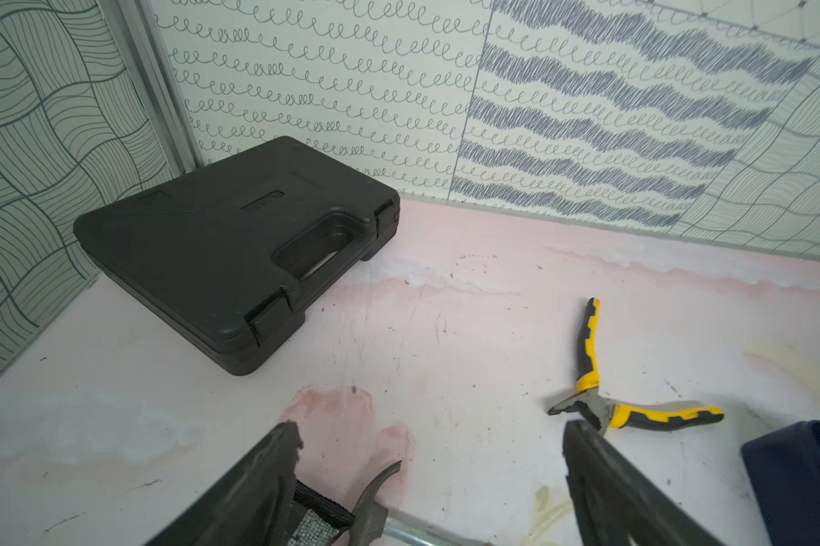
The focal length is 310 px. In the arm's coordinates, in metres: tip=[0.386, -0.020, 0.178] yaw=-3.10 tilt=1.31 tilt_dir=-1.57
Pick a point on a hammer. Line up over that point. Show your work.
Hammer: pixel (375, 522)
Spot straight below the gripper: (399, 537)
Gap right in the image ≈ -0.016 m
Gap up in the image ≈ 0.007 m
Image right, in the arm's axes = (cos(yaw), sin(yaw)) = (cos(-3.10), sin(-3.10)) = (-0.999, -0.042)
Image up, in the arm's axes = (-sin(yaw), cos(yaw)) = (0.042, -0.999)
Move = gap right × image right + gap up × image up = -0.016 × (-0.999, -0.042) + 0.007 × (0.042, -0.999) = (0.016, -0.006) m
New position = tip + move = (0.386, -0.020) + (0.016, -0.006) = (0.402, -0.026) m
Distance to move = √(0.016² + (-0.006)²) = 0.017 m
Lined up already (within 0.02 m)? 0.017 < 0.02, so yes
